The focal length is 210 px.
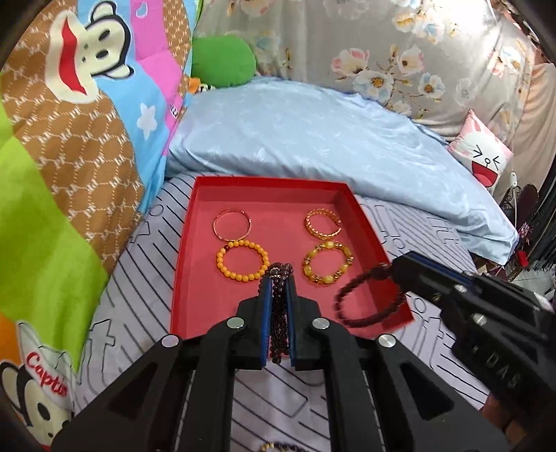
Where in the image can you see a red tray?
(181, 278)

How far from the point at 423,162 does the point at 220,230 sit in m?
0.66

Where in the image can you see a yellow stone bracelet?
(327, 263)

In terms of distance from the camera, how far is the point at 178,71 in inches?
14.05

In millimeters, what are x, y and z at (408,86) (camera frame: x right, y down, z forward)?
(700, -746, 797)

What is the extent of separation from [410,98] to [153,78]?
1200 millimetres

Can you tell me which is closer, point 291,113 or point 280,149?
point 280,149

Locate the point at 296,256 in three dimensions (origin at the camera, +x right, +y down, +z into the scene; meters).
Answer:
(0.026, 0.040, 0.282)

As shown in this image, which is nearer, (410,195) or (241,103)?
(410,195)

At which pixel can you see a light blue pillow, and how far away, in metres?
(313, 132), 0.500 metres

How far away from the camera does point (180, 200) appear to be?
320 millimetres

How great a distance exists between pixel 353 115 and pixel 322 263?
70.3cm

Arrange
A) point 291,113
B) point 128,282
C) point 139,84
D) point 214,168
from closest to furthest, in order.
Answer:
point 128,282 < point 139,84 < point 214,168 < point 291,113

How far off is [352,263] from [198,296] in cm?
20.7

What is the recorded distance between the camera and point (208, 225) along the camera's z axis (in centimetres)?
29.3

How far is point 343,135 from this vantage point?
537 mm

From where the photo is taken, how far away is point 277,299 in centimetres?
11.6

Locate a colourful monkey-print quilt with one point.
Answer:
(68,138)

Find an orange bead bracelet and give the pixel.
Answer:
(242,260)

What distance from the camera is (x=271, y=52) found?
2.563ft

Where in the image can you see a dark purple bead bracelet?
[278,312]

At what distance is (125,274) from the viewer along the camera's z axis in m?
0.21

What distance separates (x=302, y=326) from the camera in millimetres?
78
